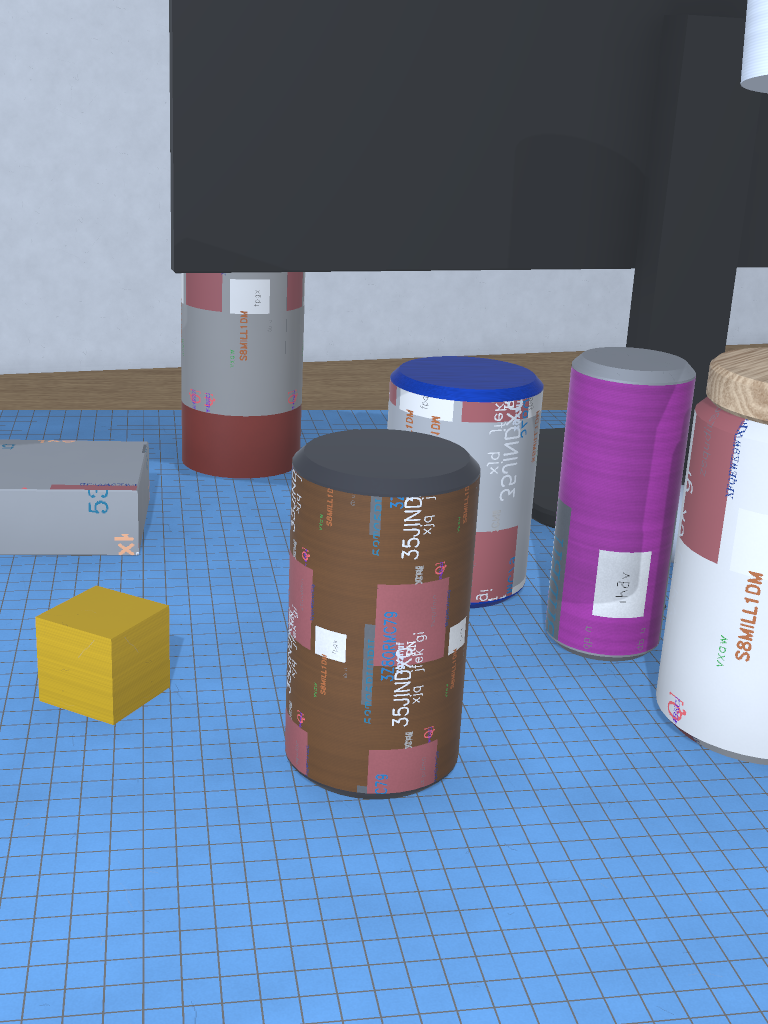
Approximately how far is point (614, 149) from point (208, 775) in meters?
0.46

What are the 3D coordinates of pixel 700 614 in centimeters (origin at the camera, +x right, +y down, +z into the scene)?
(12.1, 3.9, 48.9)

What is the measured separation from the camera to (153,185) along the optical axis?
3707 millimetres

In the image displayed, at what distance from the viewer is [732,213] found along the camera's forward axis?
2.473 ft

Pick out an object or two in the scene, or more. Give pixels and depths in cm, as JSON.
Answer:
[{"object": "can", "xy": [378, 609], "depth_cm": 43.0}]

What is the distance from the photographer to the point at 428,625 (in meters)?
0.44

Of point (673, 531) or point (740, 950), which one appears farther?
point (673, 531)

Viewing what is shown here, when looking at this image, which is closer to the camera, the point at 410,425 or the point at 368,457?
the point at 368,457

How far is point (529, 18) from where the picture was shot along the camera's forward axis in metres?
0.70

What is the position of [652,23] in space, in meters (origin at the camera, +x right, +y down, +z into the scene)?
(0.153, -0.278, 0.725)

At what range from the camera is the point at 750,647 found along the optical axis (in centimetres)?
47.7

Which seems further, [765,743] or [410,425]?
[410,425]

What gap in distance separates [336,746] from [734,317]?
14.465 ft

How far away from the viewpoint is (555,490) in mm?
766

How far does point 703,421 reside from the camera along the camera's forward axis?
47.7 cm

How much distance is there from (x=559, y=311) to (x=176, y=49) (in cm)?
377.9

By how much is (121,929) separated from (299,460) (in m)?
0.16

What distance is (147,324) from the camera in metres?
3.84
